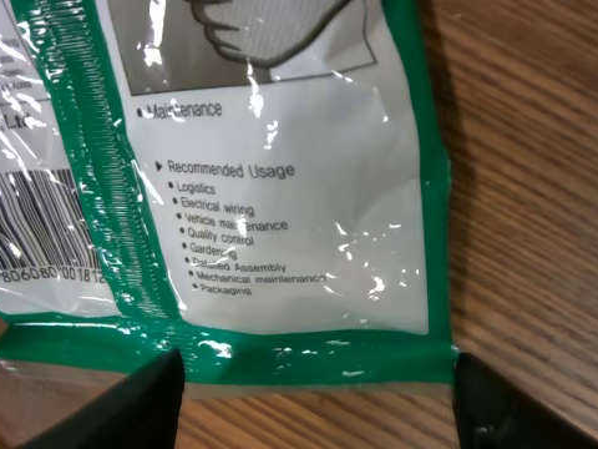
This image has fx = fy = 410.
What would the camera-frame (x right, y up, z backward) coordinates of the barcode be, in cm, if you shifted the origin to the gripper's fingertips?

-7.8, 3.3, -1.4

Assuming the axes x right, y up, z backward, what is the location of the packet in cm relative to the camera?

-2.7, 1.1, -8.5

